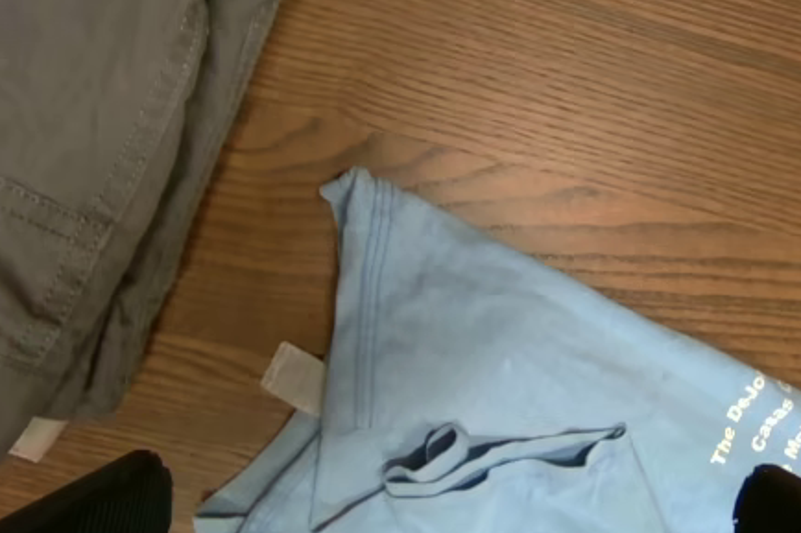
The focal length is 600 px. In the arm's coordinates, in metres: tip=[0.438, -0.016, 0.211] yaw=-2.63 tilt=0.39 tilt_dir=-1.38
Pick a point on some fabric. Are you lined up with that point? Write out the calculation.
Fabric: at (63, 50)
Going straight down, the gripper lands at: (401, 304)
Gap right in the image ≈ -0.116 m
Gap up in the image ≈ 0.097 m
Image right, in the arm's axes = (cos(yaw), sin(yaw)) = (cos(-2.63), sin(-2.63)) = (-0.872, -0.490)
Image up, in the arm's axes = (-sin(yaw), cos(yaw)) = (0.490, -0.872)
Move = gap right × image right + gap up × image up = -0.116 × (-0.872, -0.490) + 0.097 × (0.490, -0.872) = (0.149, -0.028) m
New position = tip + move = (0.438, -0.016) + (0.149, -0.028) = (0.587, -0.044) m
Length of the move = √(0.149² + (-0.028)²) = 0.152 m
Lined up (within 0.02 m)? 0.152 ≥ 0.02, so no
